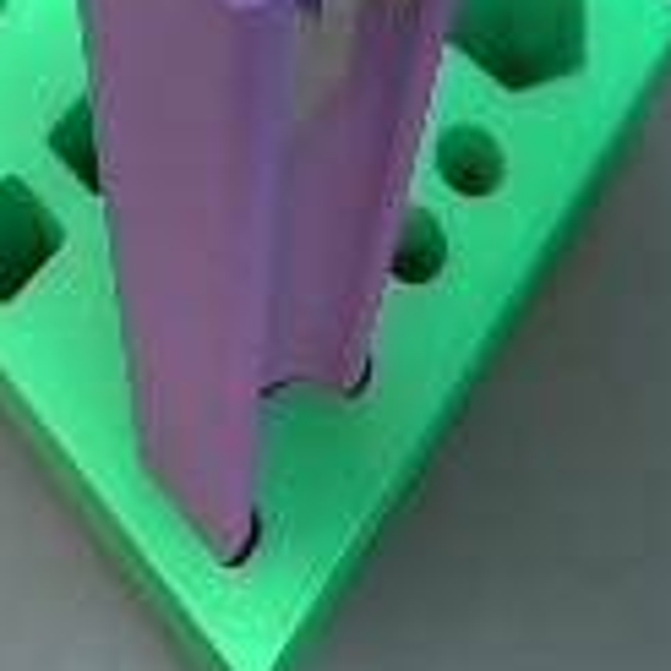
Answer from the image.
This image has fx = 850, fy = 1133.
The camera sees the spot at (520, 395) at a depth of 309 mm.
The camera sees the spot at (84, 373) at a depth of 237 mm.
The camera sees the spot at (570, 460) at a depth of 304 mm.
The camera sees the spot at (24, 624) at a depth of 259 mm.
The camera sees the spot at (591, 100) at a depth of 293 mm.
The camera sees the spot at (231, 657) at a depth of 217 mm.
